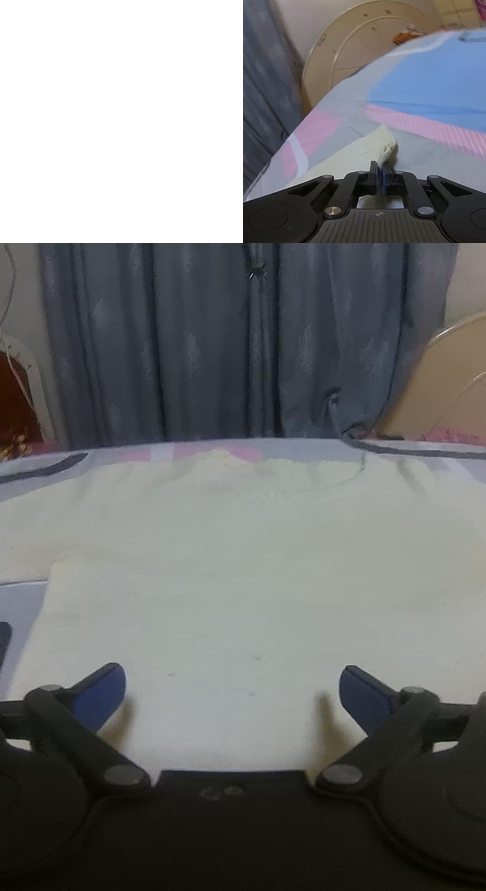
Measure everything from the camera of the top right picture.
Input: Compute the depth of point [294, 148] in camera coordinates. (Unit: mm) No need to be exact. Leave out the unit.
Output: 320
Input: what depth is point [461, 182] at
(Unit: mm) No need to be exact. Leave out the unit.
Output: 98
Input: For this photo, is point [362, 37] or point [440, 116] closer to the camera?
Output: point [440, 116]
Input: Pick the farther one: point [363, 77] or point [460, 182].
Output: point [363, 77]
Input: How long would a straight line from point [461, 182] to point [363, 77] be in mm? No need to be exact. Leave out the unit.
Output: 301
